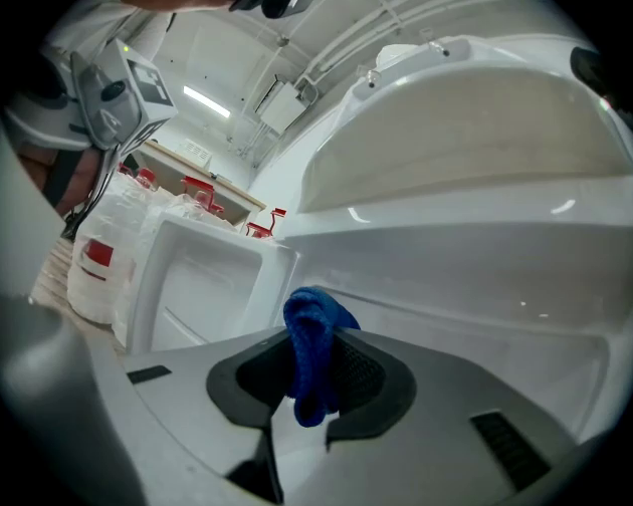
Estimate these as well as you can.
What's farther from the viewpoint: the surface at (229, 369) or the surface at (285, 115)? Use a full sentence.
In terms of distance to the camera, between the surface at (229, 369) and the surface at (285, 115) the larger belongs to the surface at (285, 115).

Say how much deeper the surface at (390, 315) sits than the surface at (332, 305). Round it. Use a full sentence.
Subtracting the depth of the surface at (332, 305) from that of the surface at (390, 315) gives 0.12 m.

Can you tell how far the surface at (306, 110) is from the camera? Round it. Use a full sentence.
The distance between the lens and the surface at (306, 110) is 2.18 m.

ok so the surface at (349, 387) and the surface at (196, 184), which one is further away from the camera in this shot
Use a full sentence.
Of the surface at (349, 387) and the surface at (196, 184), the more remote from the camera is the surface at (196, 184).

